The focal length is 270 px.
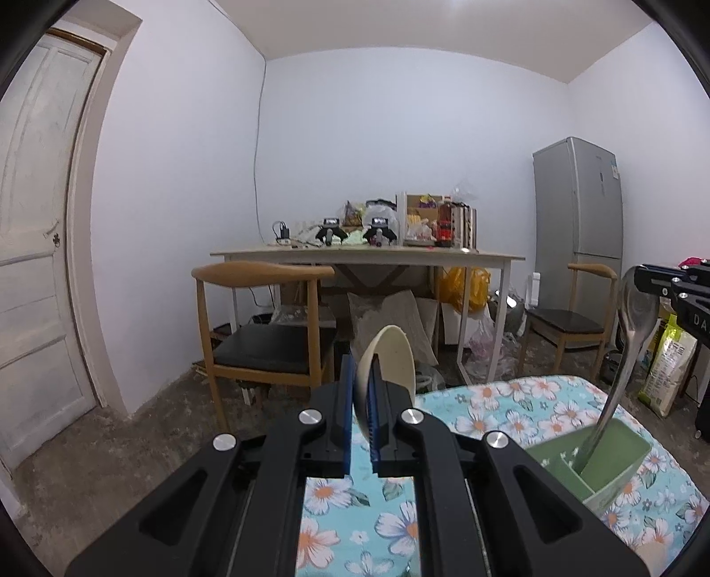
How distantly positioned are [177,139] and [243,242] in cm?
105.9

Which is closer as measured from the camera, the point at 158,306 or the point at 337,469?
the point at 337,469

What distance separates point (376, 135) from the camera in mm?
1994

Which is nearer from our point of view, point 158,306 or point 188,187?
point 158,306

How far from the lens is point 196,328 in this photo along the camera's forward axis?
152.5 cm

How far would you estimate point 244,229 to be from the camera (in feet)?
6.840

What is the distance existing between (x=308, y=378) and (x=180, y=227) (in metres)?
1.253

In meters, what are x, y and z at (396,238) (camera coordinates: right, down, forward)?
(0.220, -0.323, 1.409)

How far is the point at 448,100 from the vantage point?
184.5 centimetres

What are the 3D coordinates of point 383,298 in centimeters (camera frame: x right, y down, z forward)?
(16.9, -0.2, 162.8)

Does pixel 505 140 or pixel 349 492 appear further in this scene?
pixel 505 140

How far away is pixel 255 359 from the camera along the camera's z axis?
771 millimetres

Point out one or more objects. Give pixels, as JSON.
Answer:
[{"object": "steel spoon", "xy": [633, 329]}, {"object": "green caddy", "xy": [621, 462]}]

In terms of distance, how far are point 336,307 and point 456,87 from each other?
2246 mm

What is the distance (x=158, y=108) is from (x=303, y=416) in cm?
171.6

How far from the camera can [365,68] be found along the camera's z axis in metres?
1.859

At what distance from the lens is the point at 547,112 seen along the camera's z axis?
5.572 feet

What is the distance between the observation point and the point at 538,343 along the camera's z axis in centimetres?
177.9
